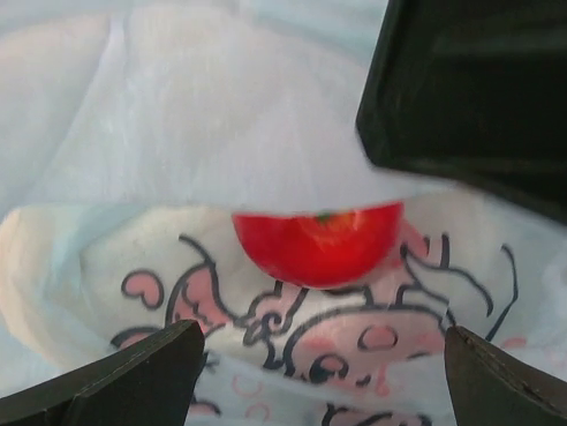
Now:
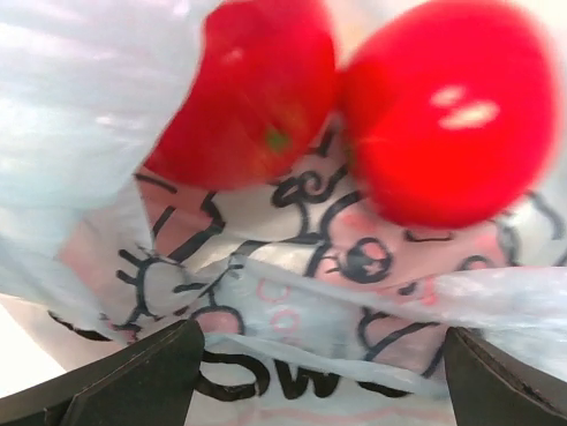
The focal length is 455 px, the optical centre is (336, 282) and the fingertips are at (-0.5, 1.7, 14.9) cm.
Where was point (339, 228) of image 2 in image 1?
[300, 351]
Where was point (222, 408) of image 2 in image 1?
out of view
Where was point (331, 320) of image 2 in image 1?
[299, 414]
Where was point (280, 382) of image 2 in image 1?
out of view
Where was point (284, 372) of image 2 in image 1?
out of view
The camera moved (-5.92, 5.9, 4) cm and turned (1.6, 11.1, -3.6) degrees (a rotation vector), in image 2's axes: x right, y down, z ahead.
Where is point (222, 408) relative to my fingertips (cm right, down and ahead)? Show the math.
In image 1: out of view, so can't triangulate
Depth by eye ≈ 15.1 cm
Right of the camera = (x − centre x) × depth / focal length = (222 − 336) × 15.1 / 455 = -3.8 cm
Down from the camera = (y − centre y) × depth / focal length = (408 − 282) × 15.1 / 455 = 4.2 cm
From the fingertips = (right, down, depth) − fingertips = (-3.8, 4.2, 15.1) − (-0.5, 1.7, 14.9) = (-3.3, 2.5, 0.2) cm
Would the fingertips close on that exact spot? maybe
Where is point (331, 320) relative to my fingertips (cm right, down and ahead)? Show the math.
In image 1: (299, 414)
Lens distortion: small
Without the rotation = (299, 414) rotated by (-1.6, -11.1, 3.6) degrees = (198, 428)
Shift in x = 198 − 331 = -133 px
Pixels from centre = 198 − 336 = -138 px
Depth = (focal length × move right − pixels from centre × move ahead) / shift = (455 × (-5.92) − (-138) × 4) / (-133) = (-2693.6 − (-552)) / (-133) = -2141.6 / (-133) = 16.1 cm
Right of the camera = (x − centre x) × depth / focal length = (331 − 336) × 16.1 / 455 = -0.2 cm
Down from the camera = (y − centre y) × depth / focal length = (320 − 282) × 16.1 / 455 = 1.3 cm
From the fingertips = (right, down, depth) − fingertips = (-0.2, 1.3, 16.1) − (-0.5, 1.7, 14.9) = (0.3, -0.4, 1.2) cm
Would the fingertips close on that exact spot? maybe
